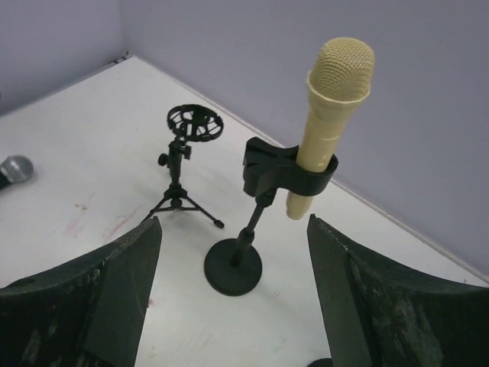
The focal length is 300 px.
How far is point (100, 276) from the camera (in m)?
0.088
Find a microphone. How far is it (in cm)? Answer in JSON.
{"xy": [340, 76], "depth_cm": 20.7}
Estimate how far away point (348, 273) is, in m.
0.089
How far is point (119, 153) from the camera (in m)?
0.667
